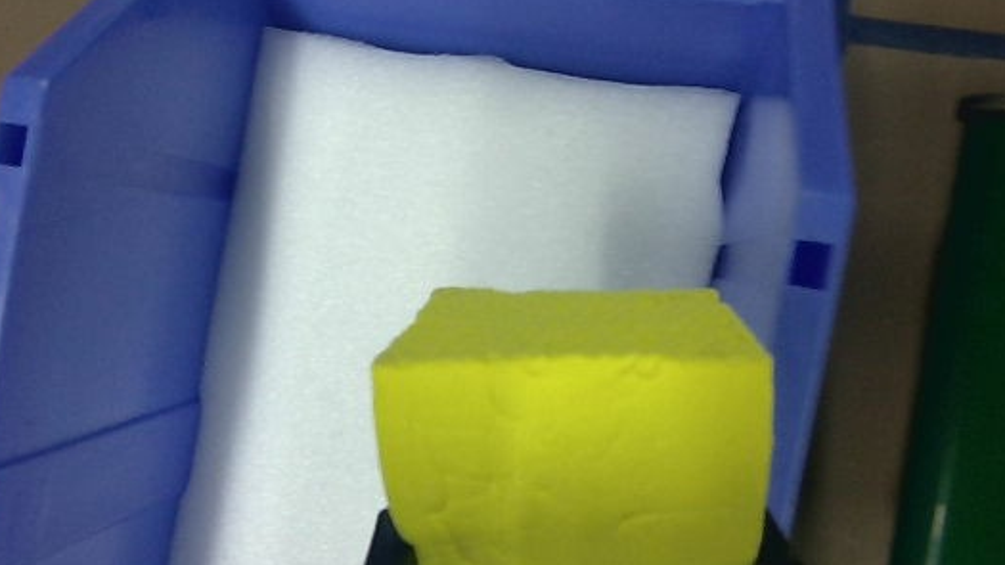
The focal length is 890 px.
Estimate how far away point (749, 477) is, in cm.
13.4
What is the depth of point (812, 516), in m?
0.319
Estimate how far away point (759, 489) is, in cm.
13.4
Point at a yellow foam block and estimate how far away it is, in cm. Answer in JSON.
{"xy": [575, 441], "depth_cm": 13.5}
